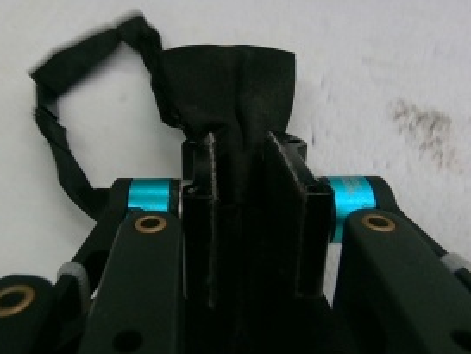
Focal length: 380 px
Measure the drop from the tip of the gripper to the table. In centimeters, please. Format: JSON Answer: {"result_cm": 1.7}
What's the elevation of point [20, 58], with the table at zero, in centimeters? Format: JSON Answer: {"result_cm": 0.0}
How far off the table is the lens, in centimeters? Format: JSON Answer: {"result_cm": 11.4}
